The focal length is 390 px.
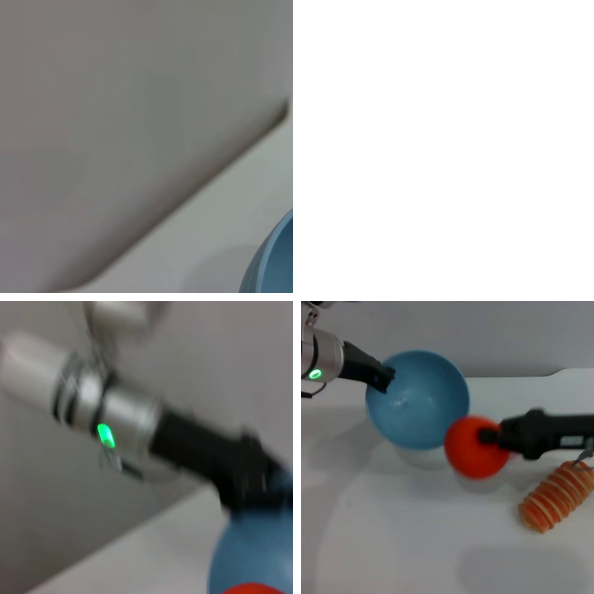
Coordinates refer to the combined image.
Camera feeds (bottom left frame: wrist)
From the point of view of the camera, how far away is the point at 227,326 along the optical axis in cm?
65.6

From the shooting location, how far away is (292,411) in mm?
626

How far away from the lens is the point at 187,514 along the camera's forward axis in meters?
0.765

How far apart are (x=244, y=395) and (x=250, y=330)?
0.127 m

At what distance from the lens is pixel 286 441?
0.674 m

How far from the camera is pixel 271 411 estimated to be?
668 mm

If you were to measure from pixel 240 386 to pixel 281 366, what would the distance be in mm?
111

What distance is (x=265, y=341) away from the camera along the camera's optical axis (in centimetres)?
60.1

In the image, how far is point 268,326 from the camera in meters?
0.581

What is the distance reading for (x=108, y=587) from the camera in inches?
26.92

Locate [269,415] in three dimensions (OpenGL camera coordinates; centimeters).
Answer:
(21.0, 5.4, -67.6)

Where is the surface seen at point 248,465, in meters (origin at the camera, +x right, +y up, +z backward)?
(0.099, -0.018, -0.386)

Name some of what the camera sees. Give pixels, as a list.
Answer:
- bowl (285,551)

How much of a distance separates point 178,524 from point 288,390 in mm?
314

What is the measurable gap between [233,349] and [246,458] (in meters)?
0.337
